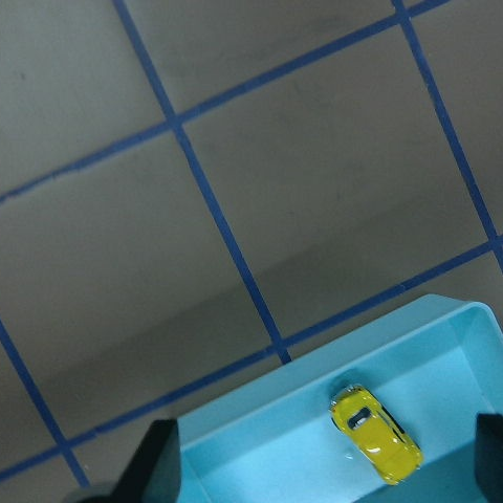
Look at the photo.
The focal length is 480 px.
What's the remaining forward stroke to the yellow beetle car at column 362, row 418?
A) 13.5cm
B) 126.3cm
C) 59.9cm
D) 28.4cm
D

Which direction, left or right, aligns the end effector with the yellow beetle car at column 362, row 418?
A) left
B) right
B

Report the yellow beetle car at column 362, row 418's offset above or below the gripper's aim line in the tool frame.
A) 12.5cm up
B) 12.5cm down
B

